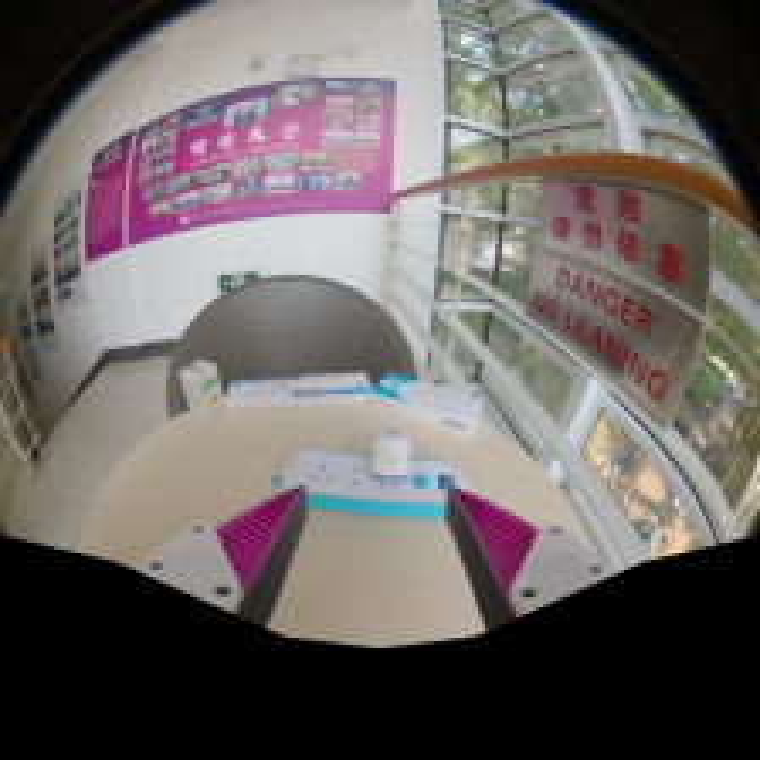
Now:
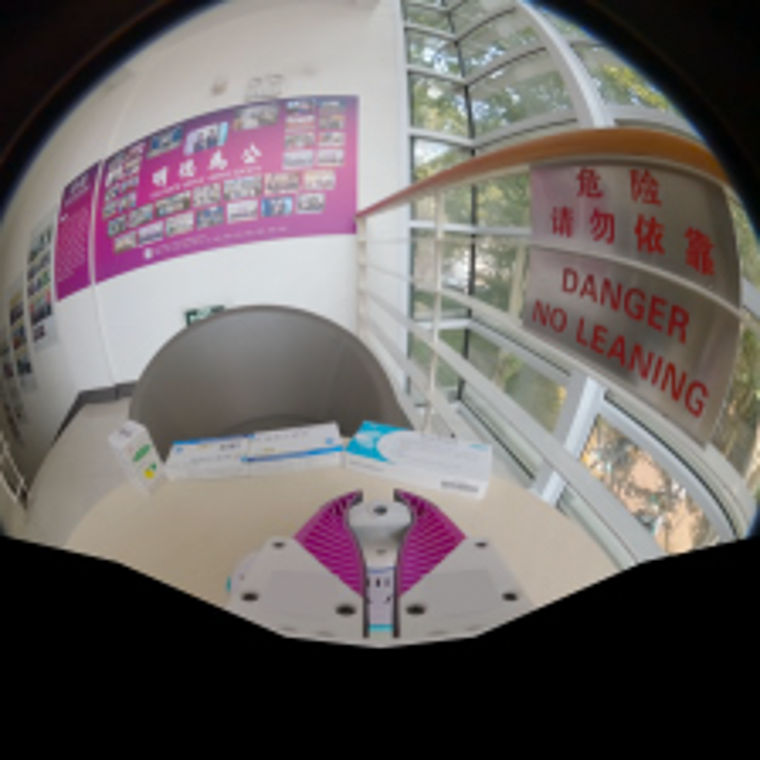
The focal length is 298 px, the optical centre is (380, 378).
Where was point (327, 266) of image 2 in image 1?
[359, 242]
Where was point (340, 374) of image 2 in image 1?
[367, 342]
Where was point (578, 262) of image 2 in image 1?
[570, 264]
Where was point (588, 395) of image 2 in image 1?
[592, 390]
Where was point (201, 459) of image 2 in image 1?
[257, 393]
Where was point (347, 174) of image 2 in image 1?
[383, 156]
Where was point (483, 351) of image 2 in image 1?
[504, 337]
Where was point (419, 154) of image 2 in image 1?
[454, 140]
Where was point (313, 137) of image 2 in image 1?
[351, 118]
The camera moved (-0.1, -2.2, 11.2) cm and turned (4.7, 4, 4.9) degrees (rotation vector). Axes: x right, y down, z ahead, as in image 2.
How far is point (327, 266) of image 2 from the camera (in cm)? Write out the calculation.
In image 1: (359, 242)
Lens distortion: too large to triangulate
Estimated depth ≈ 192.0 cm
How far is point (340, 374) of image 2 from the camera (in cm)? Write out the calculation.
In image 1: (367, 342)
Lens distortion: small
Corrected for the turn = (367, 342) rotated by (-4.7, -4, -4.9) degrees = (344, 369)
Shift in y = 369 - 374 = -5 px, too small to triangulate
Estimated depth ≈ 91.2 cm
